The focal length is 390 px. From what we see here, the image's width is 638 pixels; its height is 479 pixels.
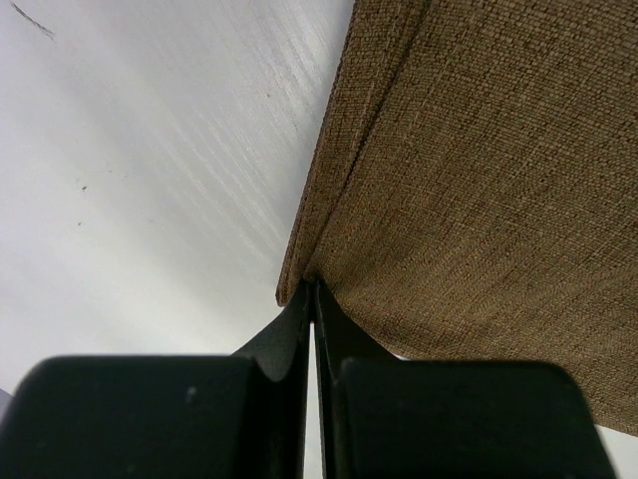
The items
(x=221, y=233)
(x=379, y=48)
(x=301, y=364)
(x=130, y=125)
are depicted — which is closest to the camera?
(x=301, y=364)

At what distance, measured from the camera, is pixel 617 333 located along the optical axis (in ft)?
0.45

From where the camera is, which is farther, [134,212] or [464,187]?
[134,212]

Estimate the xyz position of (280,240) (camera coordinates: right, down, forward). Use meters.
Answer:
(-0.014, -0.001, 0.147)

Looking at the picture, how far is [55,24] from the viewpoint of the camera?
11.0 centimetres

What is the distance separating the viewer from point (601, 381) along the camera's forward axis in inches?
6.01

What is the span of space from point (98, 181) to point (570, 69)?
15.0cm

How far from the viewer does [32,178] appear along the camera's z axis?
0.489 feet

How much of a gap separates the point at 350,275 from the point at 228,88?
7.5cm

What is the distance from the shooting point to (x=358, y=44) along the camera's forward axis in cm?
9.7

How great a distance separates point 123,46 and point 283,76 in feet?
0.15

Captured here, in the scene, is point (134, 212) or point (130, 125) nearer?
point (130, 125)

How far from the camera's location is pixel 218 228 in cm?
14.8

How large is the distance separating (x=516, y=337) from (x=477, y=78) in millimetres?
99

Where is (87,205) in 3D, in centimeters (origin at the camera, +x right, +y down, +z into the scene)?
(-9.0, -1.5, 15.3)

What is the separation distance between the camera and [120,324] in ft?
0.67

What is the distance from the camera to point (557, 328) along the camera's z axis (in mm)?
142

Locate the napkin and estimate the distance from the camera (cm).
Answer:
(478, 170), 11.2 cm
